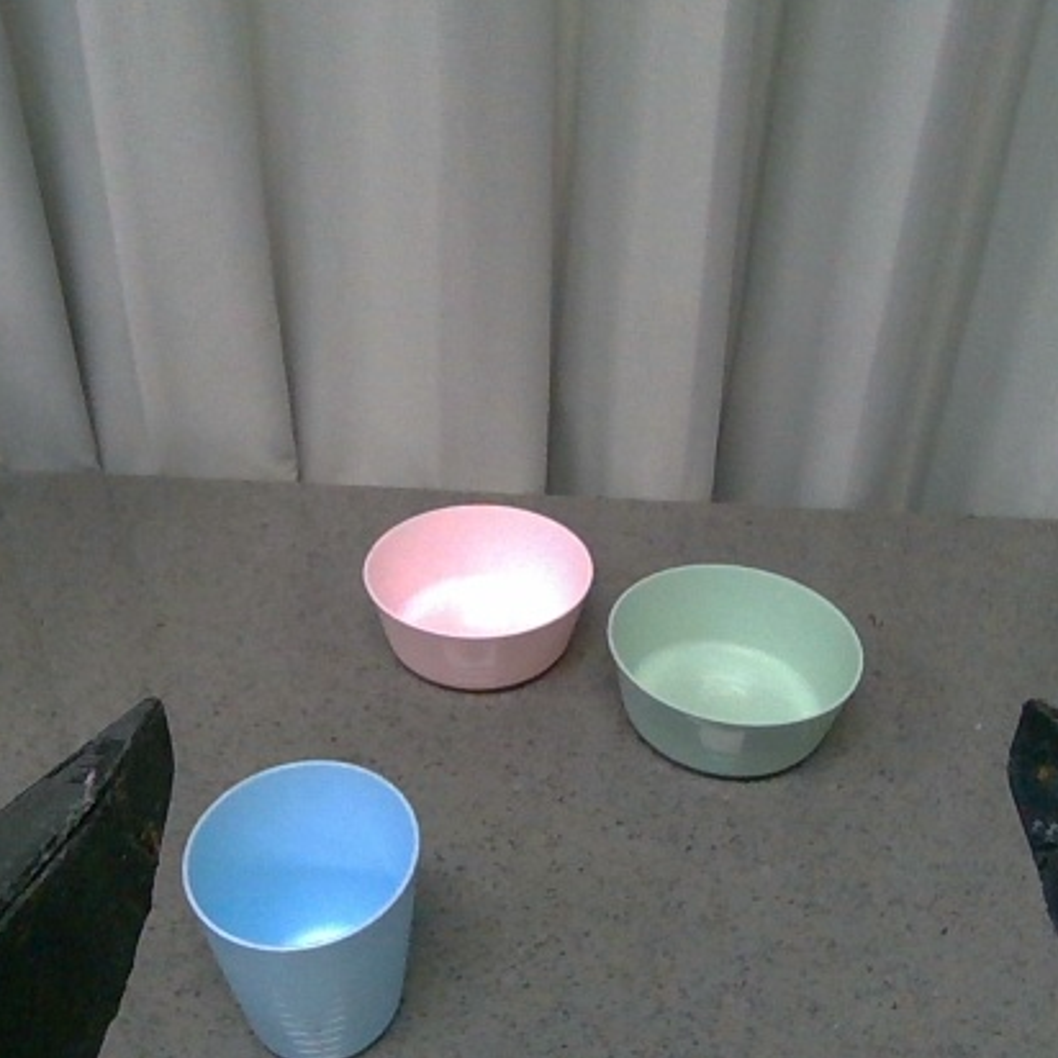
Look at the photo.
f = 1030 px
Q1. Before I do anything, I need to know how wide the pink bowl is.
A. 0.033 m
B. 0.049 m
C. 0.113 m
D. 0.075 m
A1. C

